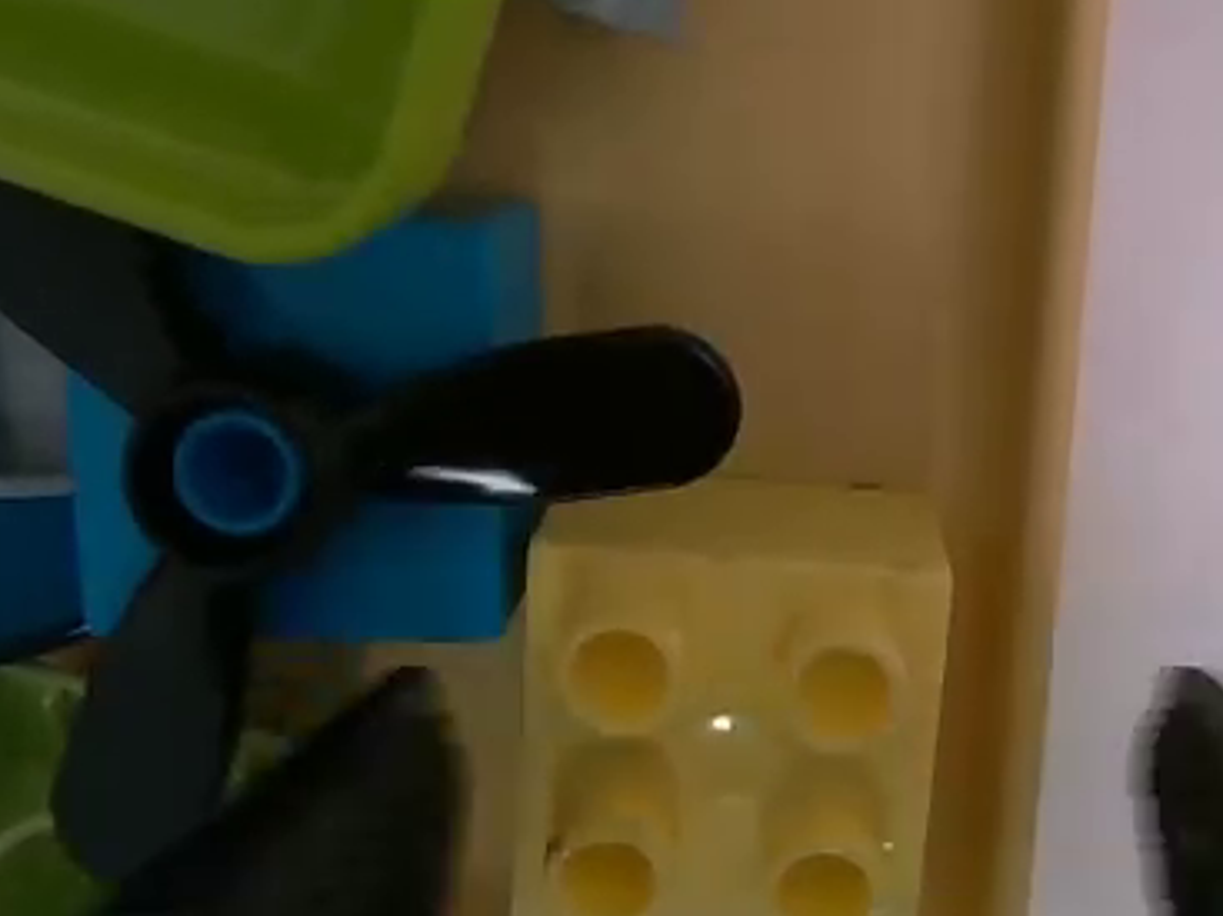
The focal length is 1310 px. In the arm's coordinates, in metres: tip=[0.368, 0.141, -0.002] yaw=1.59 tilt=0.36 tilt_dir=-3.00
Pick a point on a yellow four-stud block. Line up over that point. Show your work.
Yellow four-stud block: at (734, 754)
Going straight down, the gripper lands at: (796, 728)
Offset right in the picture ≈ -0.004 m
Offset up in the picture ≈ -0.002 m
Picture right, in the arm's axes = (cos(yaw), sin(yaw)) = (cos(1.59), sin(1.59)) = (-0.019, 1.000)
Picture up, in the arm's axes = (-sin(yaw), cos(yaw)) = (-1.000, -0.019)
Move = offset right * picture right + offset up * picture up = -0.004 * (-0.019, 1.000) + (-0.002) * (-1.000, -0.019) = (0.002, -0.004) m
Target = tip + move = (0.368, 0.141) + (0.002, -0.004) = (0.370, 0.137) m
Length of the move = sqrt(0.002^2 + (-0.004)^2) = 0.004 m
Lined up before moving (within 0.02 m)? 0.004 < 0.02, so yes
